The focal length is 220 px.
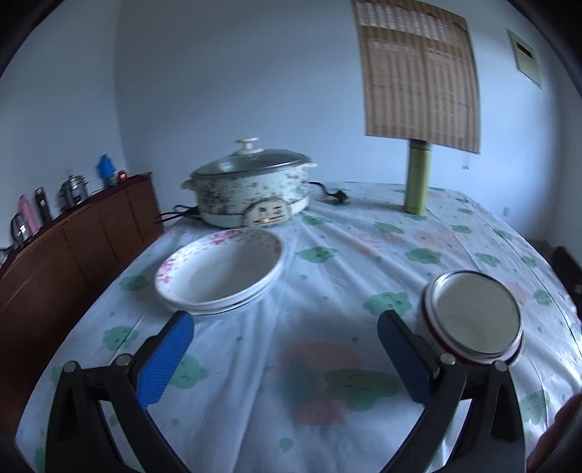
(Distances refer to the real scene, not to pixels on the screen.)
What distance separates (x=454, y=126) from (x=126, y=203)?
3116 mm

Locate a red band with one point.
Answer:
[449,350]

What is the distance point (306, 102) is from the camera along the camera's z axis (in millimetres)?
1494

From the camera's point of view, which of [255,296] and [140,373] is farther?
[255,296]

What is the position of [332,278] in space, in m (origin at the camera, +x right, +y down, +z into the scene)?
(0.066, 0.041, 0.301)

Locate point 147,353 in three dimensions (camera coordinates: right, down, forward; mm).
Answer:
(-55, 42, 69)

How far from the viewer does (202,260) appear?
0.332m

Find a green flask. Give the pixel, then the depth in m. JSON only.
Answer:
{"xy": [417, 178], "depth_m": 0.444}

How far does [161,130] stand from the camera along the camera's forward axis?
1.758 metres

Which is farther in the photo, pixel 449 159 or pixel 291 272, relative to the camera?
pixel 449 159

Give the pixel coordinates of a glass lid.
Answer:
[254,162]

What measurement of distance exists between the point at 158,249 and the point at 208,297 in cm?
22.6

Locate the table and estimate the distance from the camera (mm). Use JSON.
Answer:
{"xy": [364, 254], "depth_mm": 348}

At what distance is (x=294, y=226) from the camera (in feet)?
1.494

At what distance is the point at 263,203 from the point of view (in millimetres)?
417

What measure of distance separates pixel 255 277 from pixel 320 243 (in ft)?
0.472

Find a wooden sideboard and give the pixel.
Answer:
(73, 247)

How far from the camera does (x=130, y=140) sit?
1.843 m

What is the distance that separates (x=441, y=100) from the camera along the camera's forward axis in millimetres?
1224

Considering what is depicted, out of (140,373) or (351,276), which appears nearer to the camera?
(140,373)

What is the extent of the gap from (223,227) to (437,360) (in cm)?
45.1

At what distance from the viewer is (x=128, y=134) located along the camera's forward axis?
5.914 ft
